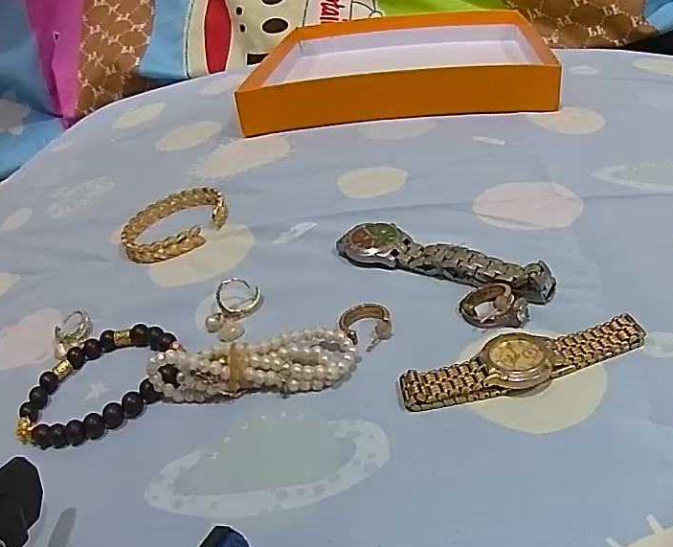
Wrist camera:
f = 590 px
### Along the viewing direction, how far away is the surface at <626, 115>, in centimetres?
about 33.3 centimetres

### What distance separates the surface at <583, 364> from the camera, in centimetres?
about 17.0 centimetres

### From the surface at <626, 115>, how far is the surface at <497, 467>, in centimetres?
about 27.7 centimetres

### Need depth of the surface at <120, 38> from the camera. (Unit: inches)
about 25.5 inches

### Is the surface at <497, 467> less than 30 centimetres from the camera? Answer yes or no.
yes

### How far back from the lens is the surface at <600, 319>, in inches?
about 7.3 inches

